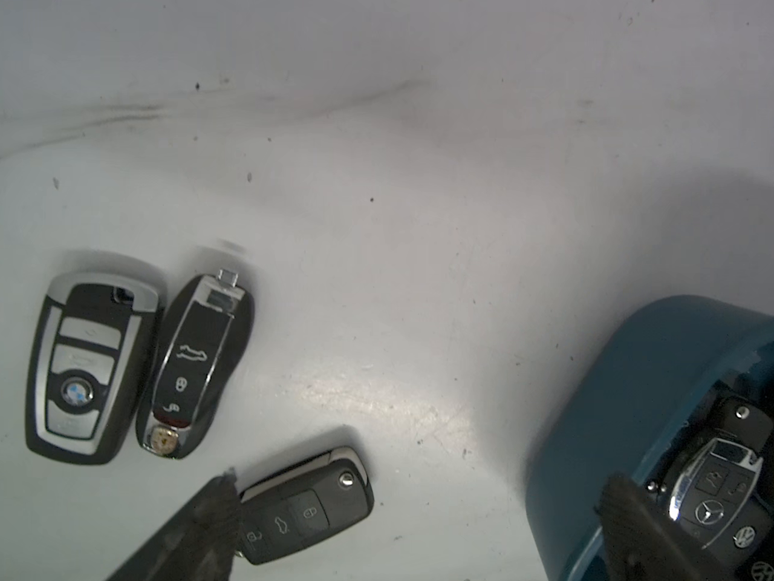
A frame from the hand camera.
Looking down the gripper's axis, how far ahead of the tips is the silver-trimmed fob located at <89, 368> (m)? 0.06 m
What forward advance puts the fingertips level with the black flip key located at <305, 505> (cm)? 5 cm
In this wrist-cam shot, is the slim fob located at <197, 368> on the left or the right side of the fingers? Left
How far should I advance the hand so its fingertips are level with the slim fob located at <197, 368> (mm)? 62 mm
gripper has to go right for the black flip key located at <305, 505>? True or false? False
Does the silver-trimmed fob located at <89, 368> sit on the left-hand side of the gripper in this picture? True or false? True
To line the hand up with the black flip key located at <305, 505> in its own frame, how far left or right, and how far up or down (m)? Left: 0.04 m / down: 0.09 m
